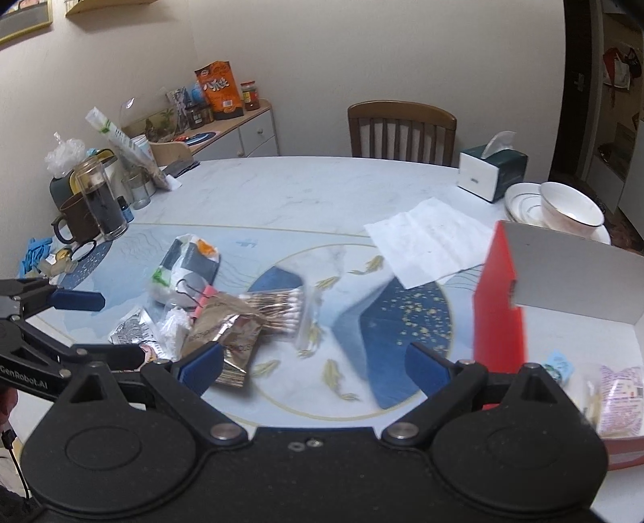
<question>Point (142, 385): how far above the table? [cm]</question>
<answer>18.9 centimeters</answer>
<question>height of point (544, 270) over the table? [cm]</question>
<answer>6.0 centimeters</answer>
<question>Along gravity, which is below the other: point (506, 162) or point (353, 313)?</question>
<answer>point (353, 313)</answer>
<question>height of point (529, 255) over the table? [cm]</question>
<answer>7.6 centimeters</answer>
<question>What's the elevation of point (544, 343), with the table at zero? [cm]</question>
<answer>0.0 centimeters</answer>
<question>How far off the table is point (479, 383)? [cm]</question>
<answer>18.2 centimeters</answer>
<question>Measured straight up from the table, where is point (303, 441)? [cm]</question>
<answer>19.8 centimeters</answer>
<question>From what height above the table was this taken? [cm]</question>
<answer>25.9 centimeters</answer>
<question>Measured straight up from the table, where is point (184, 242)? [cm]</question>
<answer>5.1 centimeters</answer>
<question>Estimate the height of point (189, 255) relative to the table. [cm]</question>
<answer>4.6 centimeters</answer>
